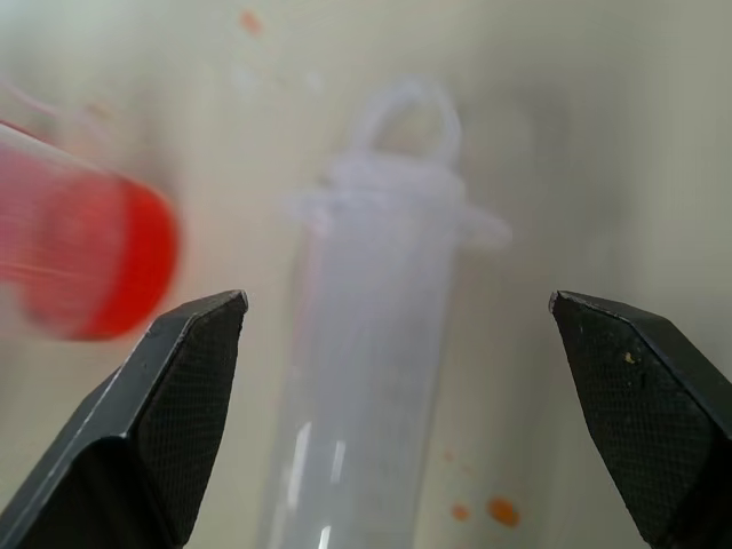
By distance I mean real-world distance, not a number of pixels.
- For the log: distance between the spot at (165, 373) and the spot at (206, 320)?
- Roughly 0.016 metres
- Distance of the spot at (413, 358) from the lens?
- Roughly 0.116 metres
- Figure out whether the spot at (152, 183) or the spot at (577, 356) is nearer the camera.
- The spot at (577, 356)
